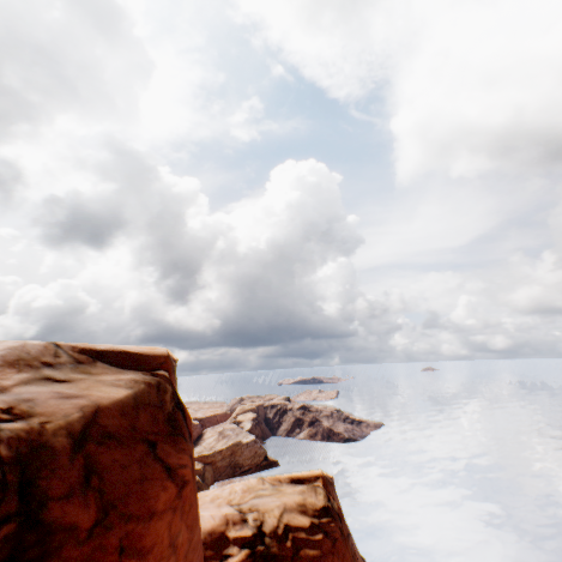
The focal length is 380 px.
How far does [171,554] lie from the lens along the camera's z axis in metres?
8.70

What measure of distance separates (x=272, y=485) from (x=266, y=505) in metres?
2.44

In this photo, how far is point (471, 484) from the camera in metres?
77.1

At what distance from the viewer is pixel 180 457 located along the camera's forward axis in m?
9.58

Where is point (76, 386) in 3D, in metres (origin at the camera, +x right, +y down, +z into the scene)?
(-4.57, 2.31, 9.39)

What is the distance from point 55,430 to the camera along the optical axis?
309 inches

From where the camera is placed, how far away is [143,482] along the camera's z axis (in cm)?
856

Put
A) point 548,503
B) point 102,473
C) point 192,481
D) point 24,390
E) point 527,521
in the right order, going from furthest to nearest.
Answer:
point 548,503 → point 527,521 → point 192,481 → point 24,390 → point 102,473

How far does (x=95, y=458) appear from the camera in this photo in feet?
26.6

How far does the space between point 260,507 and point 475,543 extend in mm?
49276

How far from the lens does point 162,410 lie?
10.5 meters

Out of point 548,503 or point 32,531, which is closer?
point 32,531

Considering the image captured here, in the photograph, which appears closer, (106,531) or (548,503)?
(106,531)

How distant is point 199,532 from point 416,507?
7221 cm

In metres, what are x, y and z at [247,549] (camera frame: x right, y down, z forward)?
(-1.44, 12.81, 20.22)

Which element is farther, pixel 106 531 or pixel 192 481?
pixel 192 481

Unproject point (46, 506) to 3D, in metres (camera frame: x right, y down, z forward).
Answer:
(-3.63, 3.48, 6.76)

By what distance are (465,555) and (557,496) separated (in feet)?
93.1

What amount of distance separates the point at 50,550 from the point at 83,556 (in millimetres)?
640

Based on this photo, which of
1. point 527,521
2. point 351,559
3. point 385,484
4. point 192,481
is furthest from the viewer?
point 385,484

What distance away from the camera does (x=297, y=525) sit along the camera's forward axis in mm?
22983

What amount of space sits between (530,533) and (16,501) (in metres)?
72.8

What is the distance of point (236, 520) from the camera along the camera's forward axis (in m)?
21.8
